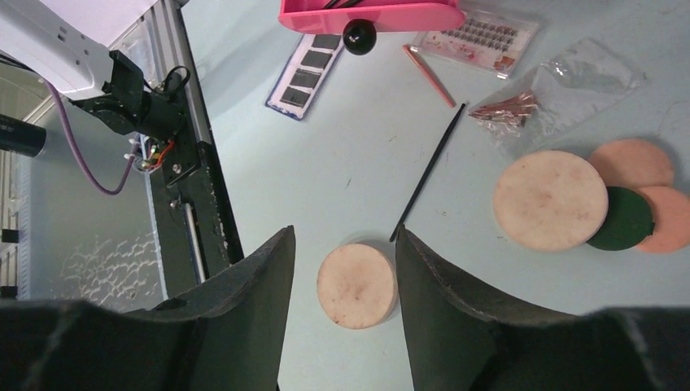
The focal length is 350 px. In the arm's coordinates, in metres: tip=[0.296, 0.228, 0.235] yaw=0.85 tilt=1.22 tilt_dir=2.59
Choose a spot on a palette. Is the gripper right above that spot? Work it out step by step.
Palette: pixel (315, 54)
Spot straight below the gripper: (440, 270)
Gap right in the image ≈ -0.144 m
Gap up in the image ≈ 0.291 m
Image right, in the arm's axes = (cos(yaw), sin(yaw)) = (cos(0.85), sin(0.85)) = (0.660, 0.751)
Image up, in the arm's axes = (-sin(yaw), cos(yaw)) = (-0.751, 0.660)
Move = gap right × image right + gap up × image up = -0.144 × (0.660, 0.751) + 0.291 × (-0.751, 0.660) = (-0.314, 0.084) m
New position = tip + move = (0.296, 0.228) + (-0.314, 0.084) = (-0.018, 0.312) m
Distance to move = √((-0.314)² + 0.084²) = 0.325 m
Lined up (within 0.02 m)? 0.325 ≥ 0.02, so no
